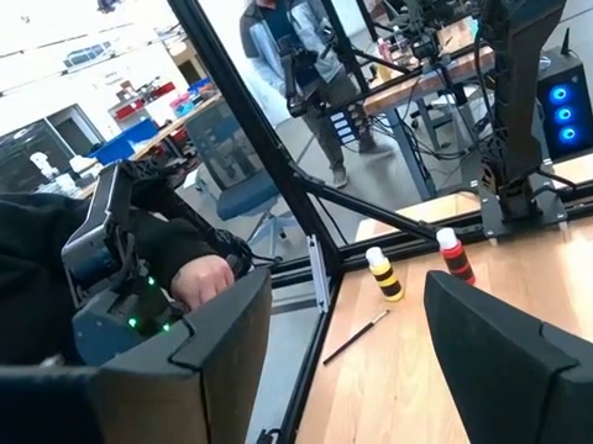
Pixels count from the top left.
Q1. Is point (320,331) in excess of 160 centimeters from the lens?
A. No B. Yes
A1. A. No

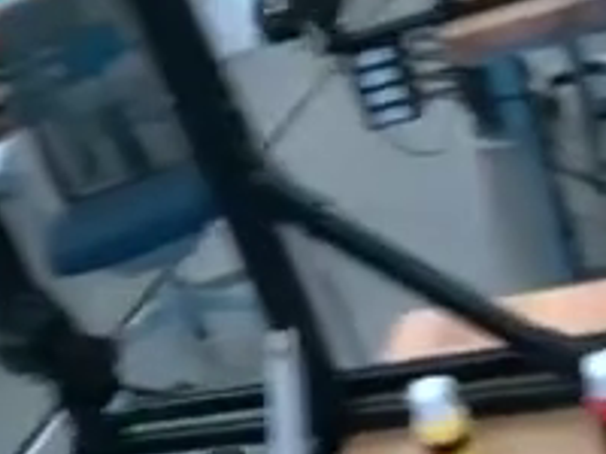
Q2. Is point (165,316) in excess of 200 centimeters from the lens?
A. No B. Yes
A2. B. Yes

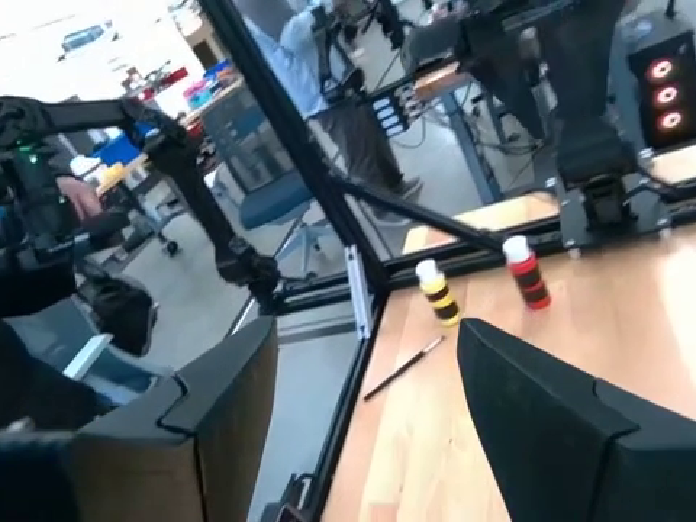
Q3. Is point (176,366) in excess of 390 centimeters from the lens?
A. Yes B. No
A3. B. No

